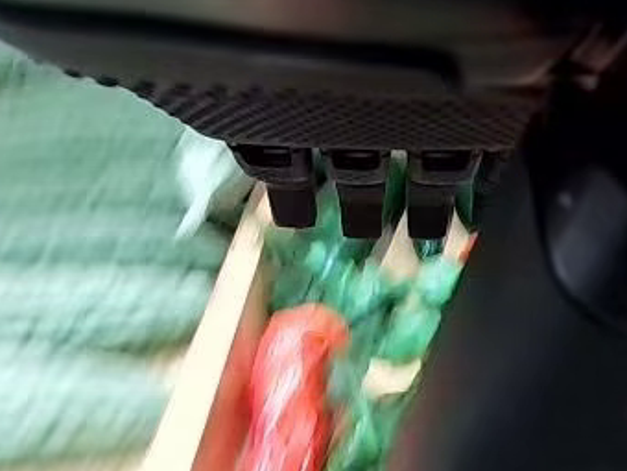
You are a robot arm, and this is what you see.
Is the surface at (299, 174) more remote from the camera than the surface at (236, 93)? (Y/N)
Y
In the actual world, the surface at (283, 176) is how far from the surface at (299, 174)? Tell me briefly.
That's roughly 0.4 centimetres.
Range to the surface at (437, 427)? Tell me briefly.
Close to 6.3 centimetres.
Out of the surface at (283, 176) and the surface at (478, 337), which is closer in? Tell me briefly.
It looks like the surface at (478, 337) is nearer.
